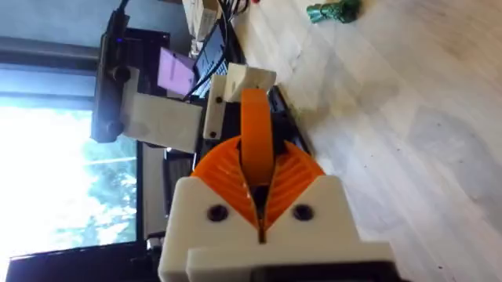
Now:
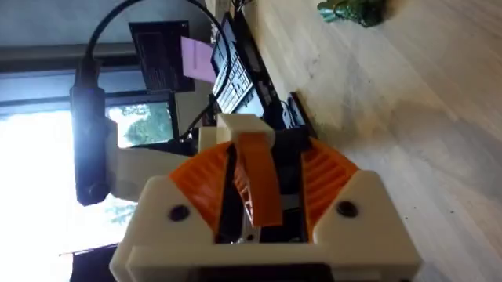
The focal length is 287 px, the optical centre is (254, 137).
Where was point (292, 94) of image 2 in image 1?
[274, 87]
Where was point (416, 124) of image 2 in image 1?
[377, 93]
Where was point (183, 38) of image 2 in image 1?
[162, 50]
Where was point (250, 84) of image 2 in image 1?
hidden
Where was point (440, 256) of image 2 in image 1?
[390, 192]
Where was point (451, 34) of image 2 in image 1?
[404, 24]
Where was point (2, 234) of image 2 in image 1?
out of view
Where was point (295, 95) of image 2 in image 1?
[277, 87]
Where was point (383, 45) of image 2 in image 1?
[356, 37]
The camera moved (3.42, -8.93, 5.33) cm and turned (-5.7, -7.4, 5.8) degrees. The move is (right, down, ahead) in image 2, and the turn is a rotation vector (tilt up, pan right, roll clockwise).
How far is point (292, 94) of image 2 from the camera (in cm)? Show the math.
Match in image 1: (274, 87)
Lens distortion: small
With the camera's turn undone = (274, 87) rotated by (5.7, 7.4, -5.8) degrees = (306, 52)
Disparity in y = 52 - 94 = -42 px
Pixels from centre = 52 - 137 = -85 px
Depth = (focal length * move down - pixels from centre * move ahead) / disparity = (287 * (-8.93) - (-85) * 5.33) / (-42) = (-2562.91 - (-453.05)) / (-42) = -2109.86 / (-42) = 50.2 cm
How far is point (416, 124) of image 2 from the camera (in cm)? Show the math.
Match in image 1: (377, 93)
Lens distortion: small
With the camera's turn undone = (377, 93) rotated by (5.7, 7.4, -5.8) degrees = (420, 44)
Disparity in y = 44 - 124 = -80 px
Pixels from centre = 44 - 137 = -93 px
Depth = (focal length * move down - pixels from centre * move ahead) / disparity = (287 * (-8.93) - (-93) * 5.33) / (-80) = (-2562.91 - (-495.69)) / (-80) = -2067.22 / (-80) = 25.8 cm
